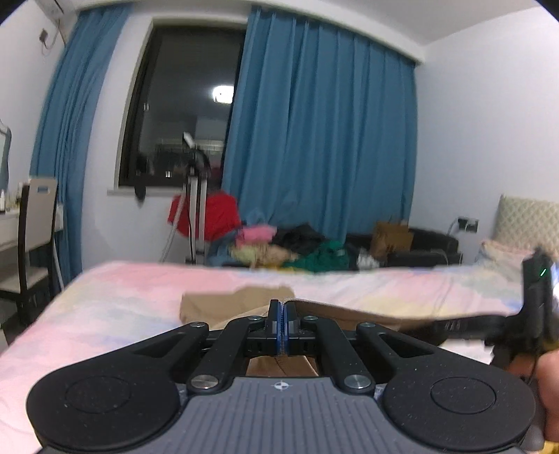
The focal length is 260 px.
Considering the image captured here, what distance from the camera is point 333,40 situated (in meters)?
1.664

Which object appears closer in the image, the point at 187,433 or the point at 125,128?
the point at 187,433

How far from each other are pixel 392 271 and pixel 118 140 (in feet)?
6.167

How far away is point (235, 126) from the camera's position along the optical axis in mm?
1592

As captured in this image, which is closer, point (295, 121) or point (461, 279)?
point (461, 279)

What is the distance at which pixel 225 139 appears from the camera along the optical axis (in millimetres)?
1805

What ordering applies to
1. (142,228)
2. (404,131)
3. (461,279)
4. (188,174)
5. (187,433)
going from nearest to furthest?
1. (187,433)
2. (461,279)
3. (188,174)
4. (142,228)
5. (404,131)

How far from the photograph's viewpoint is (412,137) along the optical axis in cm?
202.6

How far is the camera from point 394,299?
26.78 inches

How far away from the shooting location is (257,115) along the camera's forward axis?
1.615 m

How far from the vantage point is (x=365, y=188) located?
78.88 inches

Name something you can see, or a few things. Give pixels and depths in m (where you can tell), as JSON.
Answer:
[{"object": "pillow", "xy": [528, 217]}, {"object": "pastel bed", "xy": [122, 290], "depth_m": 0.502}, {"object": "red garment", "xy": [210, 213], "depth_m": 1.402}, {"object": "tan garment", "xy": [224, 302], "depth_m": 0.526}]

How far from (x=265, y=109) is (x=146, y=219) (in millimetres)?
1114

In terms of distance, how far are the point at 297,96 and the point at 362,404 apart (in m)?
1.964

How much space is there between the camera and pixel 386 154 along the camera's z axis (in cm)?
200.6

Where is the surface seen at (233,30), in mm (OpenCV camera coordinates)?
(-410, -1771, 1625)

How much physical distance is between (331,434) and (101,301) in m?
0.556

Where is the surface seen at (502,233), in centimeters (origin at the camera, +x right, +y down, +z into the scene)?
(133.9, -5.4, 117.5)
